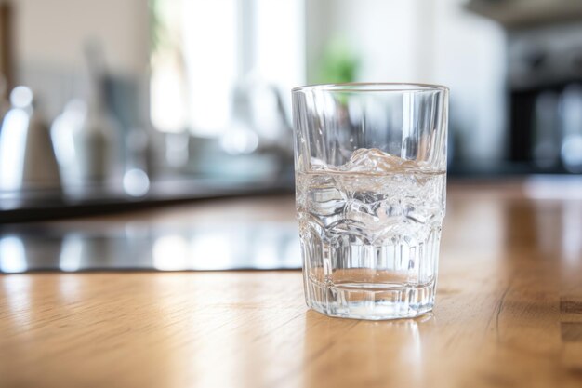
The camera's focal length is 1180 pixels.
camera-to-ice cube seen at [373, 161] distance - 61.2 cm
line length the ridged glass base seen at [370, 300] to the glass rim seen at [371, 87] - 11.0 cm
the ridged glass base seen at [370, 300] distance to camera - 60.1 cm
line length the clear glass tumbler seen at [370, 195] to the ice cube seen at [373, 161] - 1.8 cm
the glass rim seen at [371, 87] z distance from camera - 61.2 cm
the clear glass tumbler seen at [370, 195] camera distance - 61.2 cm
